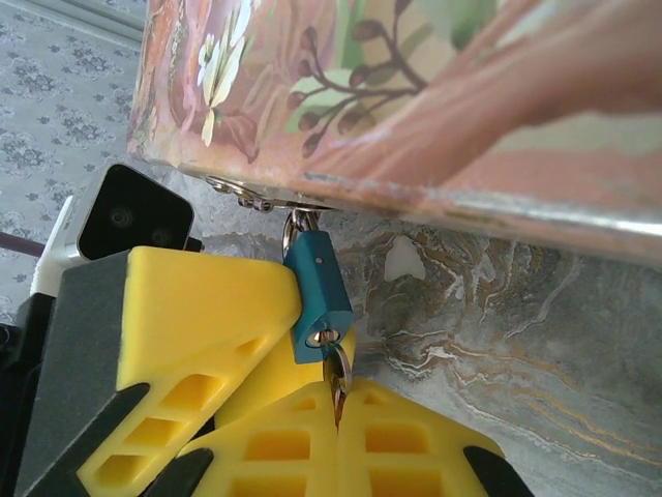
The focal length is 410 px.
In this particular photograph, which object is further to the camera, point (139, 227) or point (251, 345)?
point (139, 227)

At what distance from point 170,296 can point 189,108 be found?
0.171ft

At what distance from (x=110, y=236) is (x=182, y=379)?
9.1cm

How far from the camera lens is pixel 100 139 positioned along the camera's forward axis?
632 mm

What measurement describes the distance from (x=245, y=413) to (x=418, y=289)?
0.072m

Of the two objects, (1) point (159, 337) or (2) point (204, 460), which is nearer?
(2) point (204, 460)

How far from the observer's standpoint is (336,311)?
0.088m

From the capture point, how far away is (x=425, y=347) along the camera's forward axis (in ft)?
0.465

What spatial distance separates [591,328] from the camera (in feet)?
0.326

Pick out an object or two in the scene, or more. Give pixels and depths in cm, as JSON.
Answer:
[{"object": "key", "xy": [338, 381], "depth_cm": 8.9}]

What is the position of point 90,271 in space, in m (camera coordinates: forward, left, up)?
(0.100, 0.060, -0.006)

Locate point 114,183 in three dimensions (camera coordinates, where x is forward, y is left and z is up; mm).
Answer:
(156, 85, 25)

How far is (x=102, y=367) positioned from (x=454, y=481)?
0.068 m

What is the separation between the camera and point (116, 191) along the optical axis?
0.513ft

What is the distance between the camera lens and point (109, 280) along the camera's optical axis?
0.093 meters

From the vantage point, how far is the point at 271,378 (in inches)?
4.63

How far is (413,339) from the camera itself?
0.147 m

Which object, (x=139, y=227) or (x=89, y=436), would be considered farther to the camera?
(x=139, y=227)
